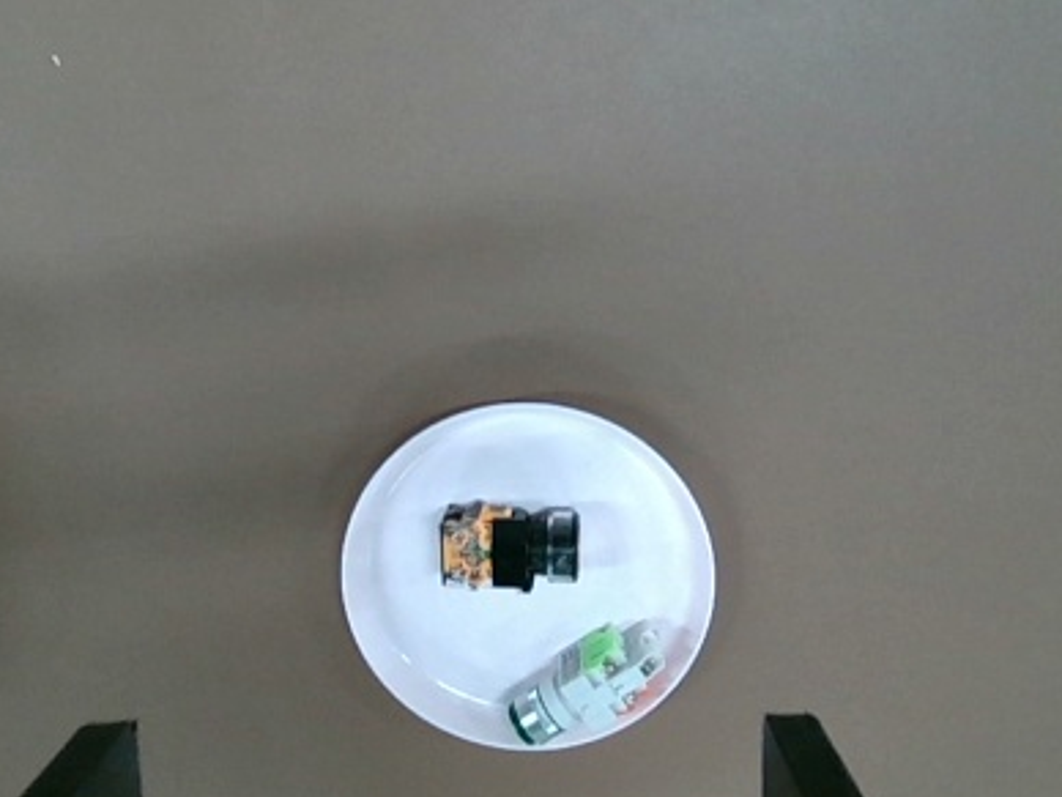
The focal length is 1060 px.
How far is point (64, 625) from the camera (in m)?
0.56
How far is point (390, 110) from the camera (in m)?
0.49
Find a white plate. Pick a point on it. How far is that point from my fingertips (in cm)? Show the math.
Where the fingertips would meet: pixel (450, 737), depth ≈ 16.4 cm
White plate: pixel (450, 650), depth ≈ 54.8 cm
Forward = object depth − fingertip depth = 54.8 − 16.4 = 38.4 cm
Right of the fingertips ≈ -2.6 cm
Down from the fingertips ≈ 9.5 cm
Distance = √(forward² + right² + down²) = √(38.4² + (-2.6)² + 9.5²) = 39.6 cm
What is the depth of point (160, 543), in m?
0.55
